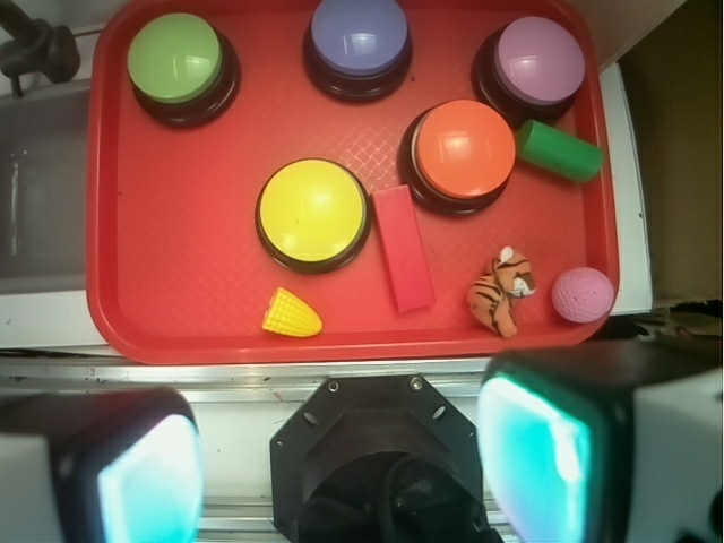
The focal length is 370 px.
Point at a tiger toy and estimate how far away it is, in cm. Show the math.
Position in the image: (506, 282)
Edges: (483, 324), (528, 261)
Size in pixels = √((528 - 483)² + (324 - 261)²) = 77 px
Actual size ≈ 5.5 cm
Distance from the camera = focal length · actual size / size in pixels = 370 · 5.5 / 77 = 26.4 cm
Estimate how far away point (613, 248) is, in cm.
28.1
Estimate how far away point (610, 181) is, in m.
0.281
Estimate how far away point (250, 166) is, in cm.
29.1
